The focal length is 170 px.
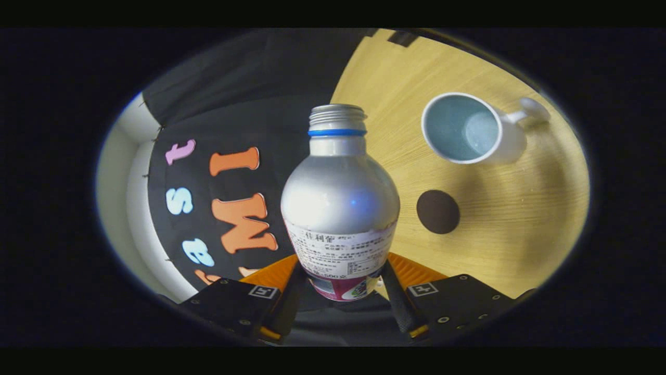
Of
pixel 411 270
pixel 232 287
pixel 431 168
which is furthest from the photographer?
pixel 431 168

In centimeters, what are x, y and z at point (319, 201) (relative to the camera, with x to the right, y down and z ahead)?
(-0.7, 0.4, 7.2)

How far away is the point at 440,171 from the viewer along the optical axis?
18.5 cm

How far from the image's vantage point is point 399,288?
0.259 feet

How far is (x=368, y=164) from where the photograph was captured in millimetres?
80

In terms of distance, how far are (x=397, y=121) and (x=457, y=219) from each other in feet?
0.61

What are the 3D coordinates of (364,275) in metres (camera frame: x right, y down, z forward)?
(0.017, 0.058, 0.094)

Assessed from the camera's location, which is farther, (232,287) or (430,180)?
(430,180)

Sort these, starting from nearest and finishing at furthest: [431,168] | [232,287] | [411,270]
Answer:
[232,287] → [411,270] → [431,168]

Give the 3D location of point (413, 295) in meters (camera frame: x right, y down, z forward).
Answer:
(0.037, 0.056, 0.062)

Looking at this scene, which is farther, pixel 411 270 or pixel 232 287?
pixel 411 270

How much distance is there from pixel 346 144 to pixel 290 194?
1.51 inches

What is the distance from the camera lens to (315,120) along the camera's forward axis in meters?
0.07

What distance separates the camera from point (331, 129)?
0.07 m

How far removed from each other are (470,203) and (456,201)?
0.02 metres

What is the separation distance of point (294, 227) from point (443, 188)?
0.19 m

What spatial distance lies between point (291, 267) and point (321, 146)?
0.305 ft

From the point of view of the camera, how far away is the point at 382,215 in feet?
0.25

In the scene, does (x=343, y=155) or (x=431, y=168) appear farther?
(x=431, y=168)

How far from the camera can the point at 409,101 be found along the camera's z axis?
0.19m

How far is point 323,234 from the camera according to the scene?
0.243ft

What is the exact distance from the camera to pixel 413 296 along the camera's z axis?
0.06 metres
